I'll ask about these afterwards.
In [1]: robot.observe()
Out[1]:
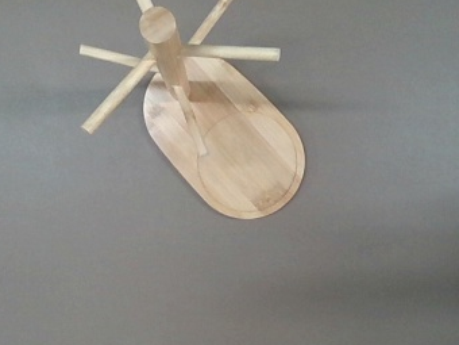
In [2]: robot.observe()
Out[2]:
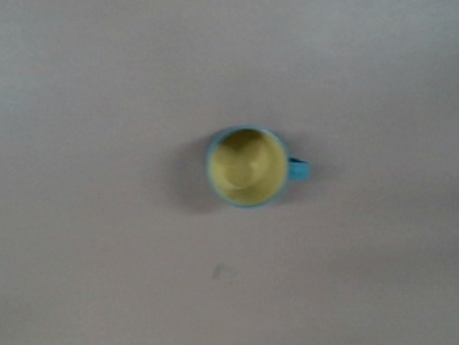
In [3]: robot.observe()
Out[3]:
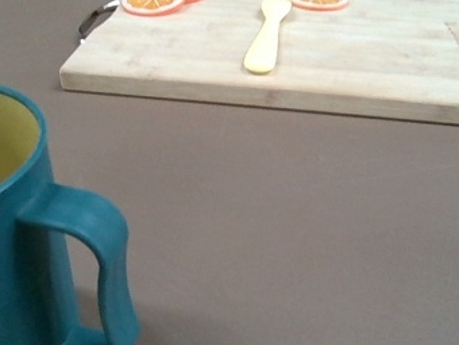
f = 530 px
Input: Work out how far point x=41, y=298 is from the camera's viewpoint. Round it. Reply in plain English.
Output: Approximately 17 centimetres.
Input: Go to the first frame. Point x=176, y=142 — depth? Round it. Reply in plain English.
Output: Roughly 63 centimetres.
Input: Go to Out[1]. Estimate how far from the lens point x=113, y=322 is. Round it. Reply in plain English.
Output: The camera is 63 centimetres from point x=113, y=322.
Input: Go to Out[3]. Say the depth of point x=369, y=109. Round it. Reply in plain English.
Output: Depth: 37 centimetres.
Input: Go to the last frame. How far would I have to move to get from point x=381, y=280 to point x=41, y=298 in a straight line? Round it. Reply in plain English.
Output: About 16 centimetres.
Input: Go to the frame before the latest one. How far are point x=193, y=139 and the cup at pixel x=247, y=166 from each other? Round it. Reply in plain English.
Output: Around 7 centimetres, point to point.
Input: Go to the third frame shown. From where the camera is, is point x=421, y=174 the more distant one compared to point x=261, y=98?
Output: no
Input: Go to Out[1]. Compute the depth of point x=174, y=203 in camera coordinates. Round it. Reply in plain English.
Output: About 64 centimetres.
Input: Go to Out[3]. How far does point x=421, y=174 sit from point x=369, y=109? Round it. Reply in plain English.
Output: The distance is about 7 centimetres.
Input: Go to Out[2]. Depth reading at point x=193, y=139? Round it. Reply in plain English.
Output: The camera is 61 centimetres from point x=193, y=139.
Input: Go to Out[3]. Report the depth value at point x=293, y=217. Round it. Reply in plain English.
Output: Looks like 28 centimetres.
